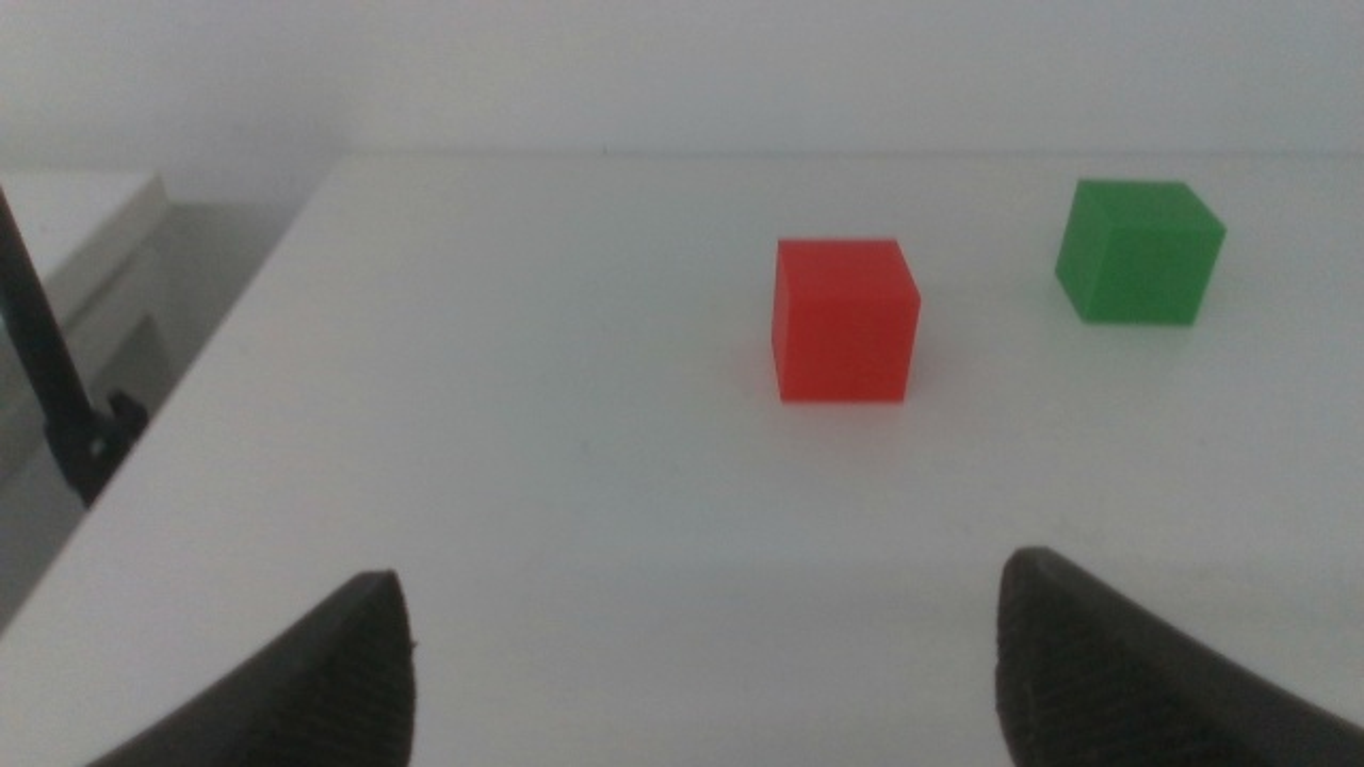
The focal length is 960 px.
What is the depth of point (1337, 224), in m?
0.527
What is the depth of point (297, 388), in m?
0.401
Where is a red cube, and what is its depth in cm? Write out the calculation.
Position in the image: (847, 320)
Edge pixels: (846, 239), (846, 403)
Size in the image = 403 - 239 = 164 px
True size ≈ 6.9 cm
Depth = focal length × true size / size in the image = 960 × 6.9 / 164 = 40.4 cm
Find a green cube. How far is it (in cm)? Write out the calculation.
Position in the image: (1141, 252)
Edge pixels: (1138, 323), (1142, 181)
Size in the image = √((1142 - 1138)² + (323 - 181)²) = 142 px
True size ≈ 6.8 cm
Depth = focal length × true size / size in the image = 960 × 6.8 / 142 = 46.0 cm
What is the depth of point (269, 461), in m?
0.361
